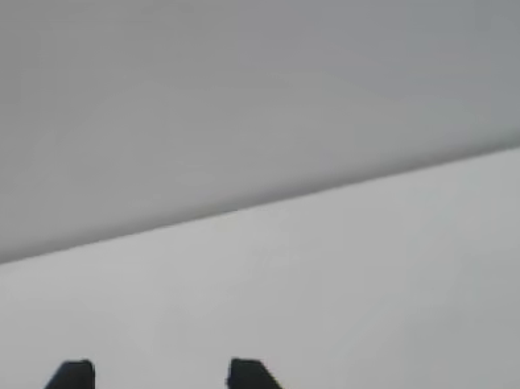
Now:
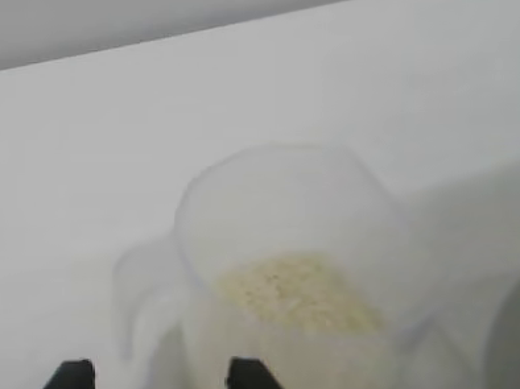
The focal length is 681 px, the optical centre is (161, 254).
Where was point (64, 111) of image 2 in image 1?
[154, 304]
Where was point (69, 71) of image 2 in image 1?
[158, 253]
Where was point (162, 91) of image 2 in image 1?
[241, 282]
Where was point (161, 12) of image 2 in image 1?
[241, 188]
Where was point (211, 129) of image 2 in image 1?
[284, 333]
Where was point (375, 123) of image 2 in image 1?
[434, 332]
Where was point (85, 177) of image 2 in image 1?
[173, 386]
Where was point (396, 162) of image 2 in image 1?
[451, 384]
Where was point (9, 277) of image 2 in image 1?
out of view
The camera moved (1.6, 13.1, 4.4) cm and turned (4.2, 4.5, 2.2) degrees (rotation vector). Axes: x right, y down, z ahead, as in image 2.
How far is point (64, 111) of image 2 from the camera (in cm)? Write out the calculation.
In image 1: (154, 304)
Lens distortion: small
With the camera's turn undone = (154, 304) rotated by (-4.2, -4.5, -2.2) degrees = (103, 356)
Shift in y = 356 - 111 = 245 px
Pixels from centre = 356 - 254 = 102 px
Depth = (focal length * move down - pixels from centre * move ahead) / shift = (681 * 13.1 - 102 * 4.4) / 245 = (8921.1 - 448.8) / 245 = 8472.3 / 245 = 34.6 cm
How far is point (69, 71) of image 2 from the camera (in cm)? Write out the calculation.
In image 1: (158, 253)
Lens distortion: small
With the camera's turn undone = (158, 253) rotated by (-4.2, -4.5, -2.2) degrees = (105, 304)
Shift in y = 304 - 71 = 233 px
Pixels from centre = 304 - 254 = 50 px
Depth = (focal length * move down - pixels from centre * move ahead) / shift = (681 * 13.1 - 50 * 4.4) / 233 = (8921.1 - 220) / 233 = 8701.1 / 233 = 37.3 cm
